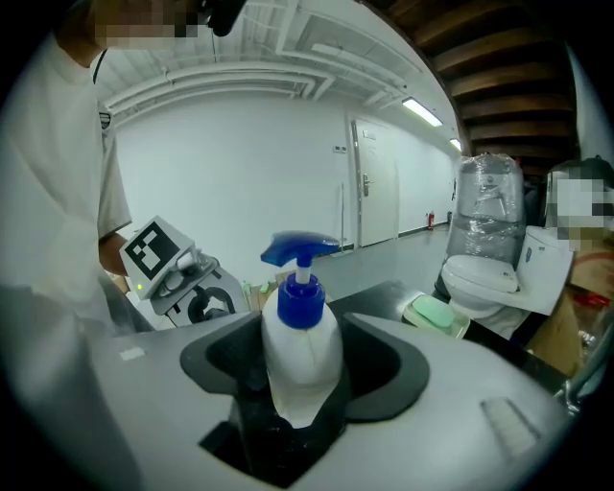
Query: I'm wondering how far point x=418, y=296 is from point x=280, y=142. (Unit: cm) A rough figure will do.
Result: 186
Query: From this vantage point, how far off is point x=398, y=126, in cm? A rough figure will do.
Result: 192
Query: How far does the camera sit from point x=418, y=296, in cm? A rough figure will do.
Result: 27
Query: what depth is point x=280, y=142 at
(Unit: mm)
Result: 1496
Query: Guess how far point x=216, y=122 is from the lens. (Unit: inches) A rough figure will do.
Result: 48
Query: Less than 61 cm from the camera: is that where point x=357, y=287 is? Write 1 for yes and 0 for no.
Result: 0
